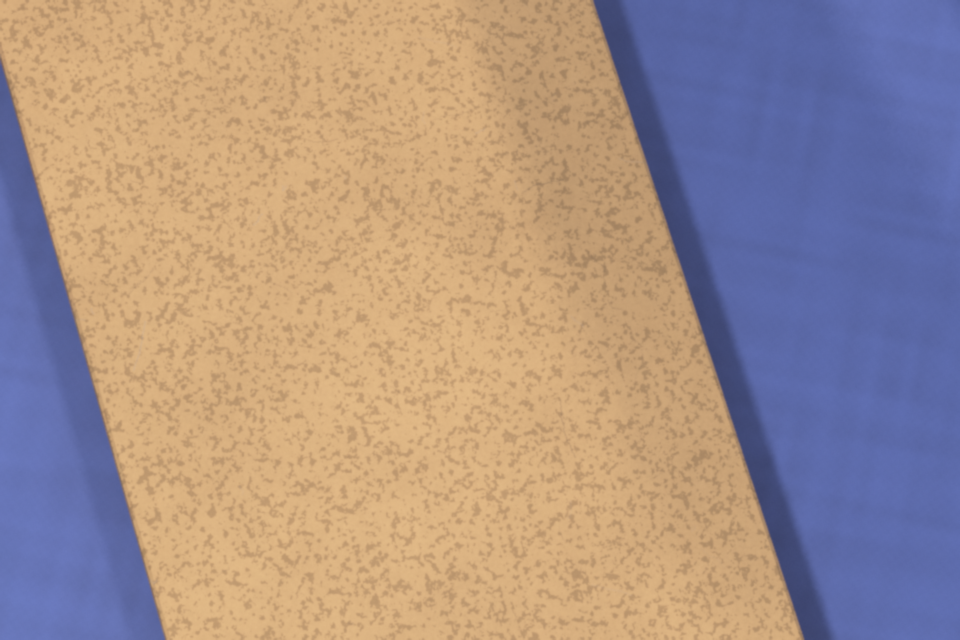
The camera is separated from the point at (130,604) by 807mm.
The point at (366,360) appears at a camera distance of 801mm.
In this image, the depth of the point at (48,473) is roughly 815mm.
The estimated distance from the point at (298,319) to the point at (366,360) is 17mm.
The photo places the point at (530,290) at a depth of 807mm.
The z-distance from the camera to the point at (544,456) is 797mm.
